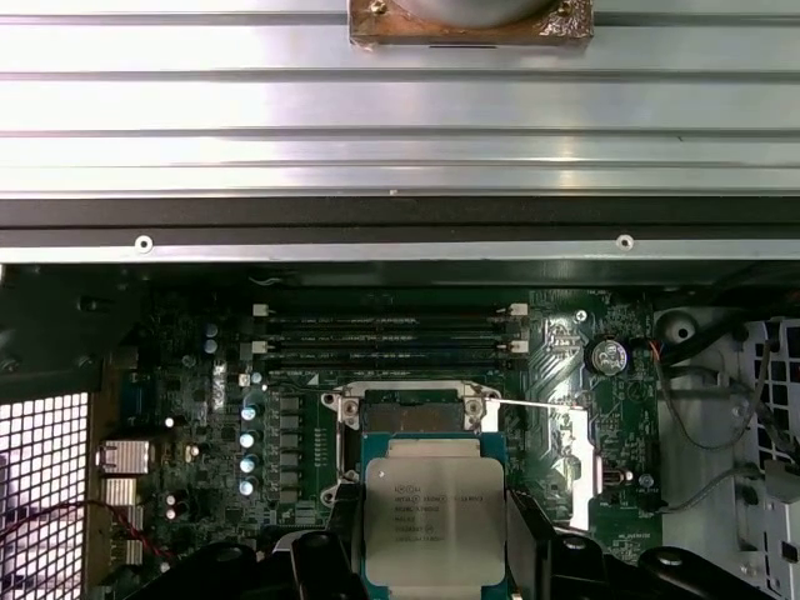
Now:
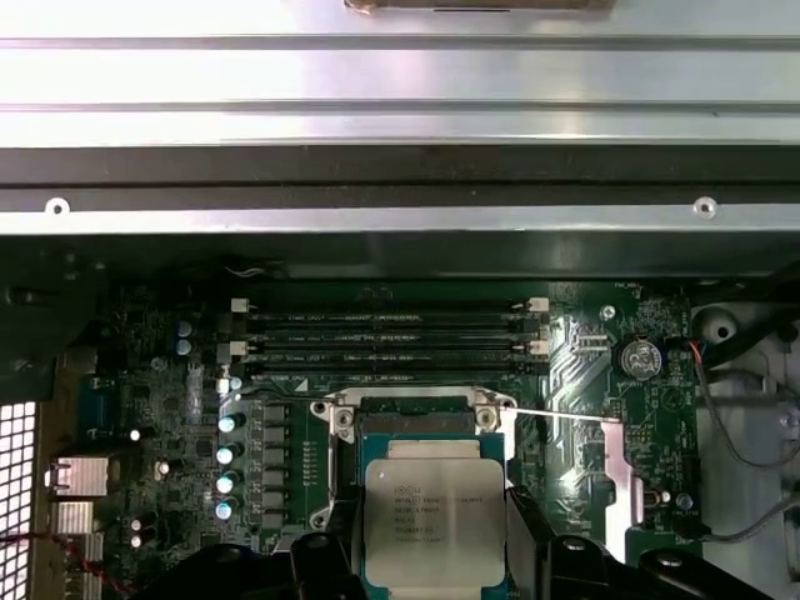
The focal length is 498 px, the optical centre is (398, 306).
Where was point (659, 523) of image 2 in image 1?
[624, 499]
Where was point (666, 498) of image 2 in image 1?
[630, 477]
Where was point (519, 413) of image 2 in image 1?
[502, 403]
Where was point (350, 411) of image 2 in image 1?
[356, 402]
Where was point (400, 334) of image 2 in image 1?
[399, 335]
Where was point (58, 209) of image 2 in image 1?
[144, 244]
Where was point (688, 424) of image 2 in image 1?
[650, 413]
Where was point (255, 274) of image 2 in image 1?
[274, 283]
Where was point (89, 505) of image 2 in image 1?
[132, 481]
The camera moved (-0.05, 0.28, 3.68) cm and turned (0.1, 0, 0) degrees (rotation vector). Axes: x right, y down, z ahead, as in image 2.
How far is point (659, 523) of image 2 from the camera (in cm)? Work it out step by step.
In image 1: (624, 499)
Lens distortion: small
Corrected for the turn = (624, 499) rotated by (-0.1, 0, 0) degrees = (624, 500)
Parallax in x = 624 − 659 = -35 px
Pixels from centre = 624 − 398 = 226 px
Depth = (focal length × move right − pixels from centre × move ahead) ÷ parallax = (498 × (-0.05) − 226 × 3.68) ÷ (-35) = (-24.9 − 831.68) ÷ (-35) = -856.58 ÷ (-35) = 24.5 cm
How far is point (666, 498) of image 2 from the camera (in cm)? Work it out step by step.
In image 1: (630, 477)
Lens distortion: small
Corrected for the turn = (630, 477) rotated by (-0.1, 0, 0) degrees = (630, 478)
Parallax in x = 630 − 666 = -36 px
Pixels from centre = 630 − 398 = 232 px
Depth = (focal length × move right − pixels from centre × move ahead) ÷ parallax = (498 × (-0.05) − 232 × 3.68) ÷ (-36) = (-24.9 − 853.76) ÷ (-36) = -878.66 ÷ (-36) = 24.4 cm
